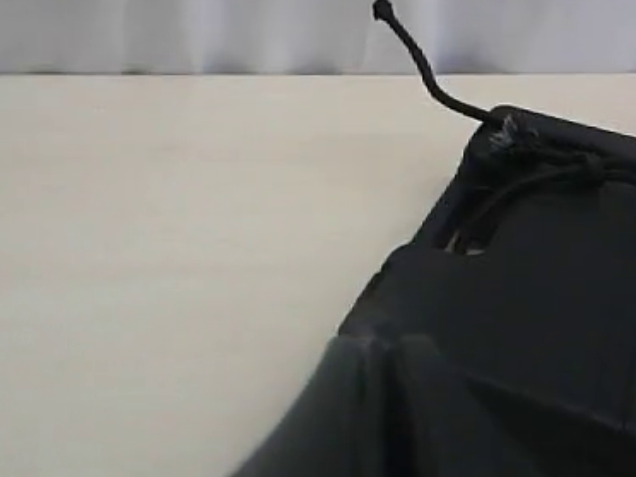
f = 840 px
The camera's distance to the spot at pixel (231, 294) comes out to 450mm.
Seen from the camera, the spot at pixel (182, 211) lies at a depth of 517mm.
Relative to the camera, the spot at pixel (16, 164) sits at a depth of 552mm.
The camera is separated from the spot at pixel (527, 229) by 395mm.
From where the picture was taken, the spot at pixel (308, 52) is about 695mm away.
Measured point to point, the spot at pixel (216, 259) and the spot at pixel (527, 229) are 177mm apart.
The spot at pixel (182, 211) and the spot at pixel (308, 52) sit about 237mm from each other.
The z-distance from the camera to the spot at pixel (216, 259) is 477mm.
